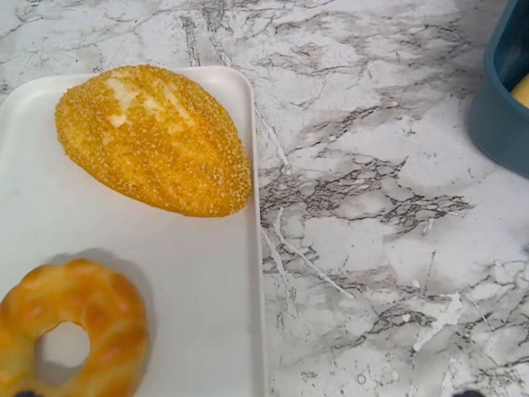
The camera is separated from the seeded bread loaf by 28.3 centimetres.
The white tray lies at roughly 27.3 centimetres from the camera.
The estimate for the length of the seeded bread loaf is 15.5 centimetres.
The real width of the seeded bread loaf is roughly 8.9 centimetres.
